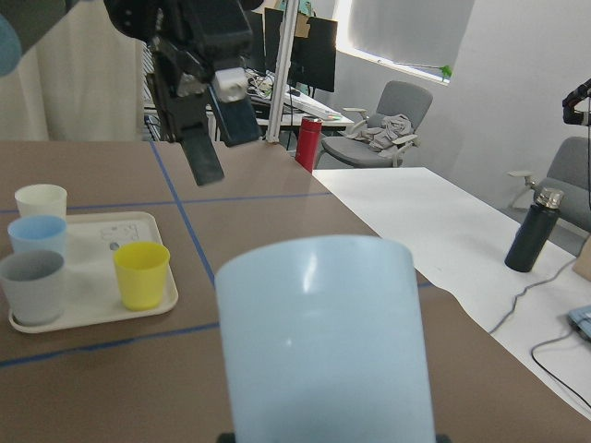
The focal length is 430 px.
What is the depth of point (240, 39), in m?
0.30
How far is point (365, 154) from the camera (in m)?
2.86
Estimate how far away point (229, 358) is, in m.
0.14
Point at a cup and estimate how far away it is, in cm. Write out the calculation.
Pixel: (140, 262)
Opposite edges: (141, 242), (141, 309)
Size in the image = 309 − 242 = 67 px
True size ≈ 9.9 cm
Distance = focal length × true size ÷ size in the image = 430 × 9.9 ÷ 67 = 63.5 cm
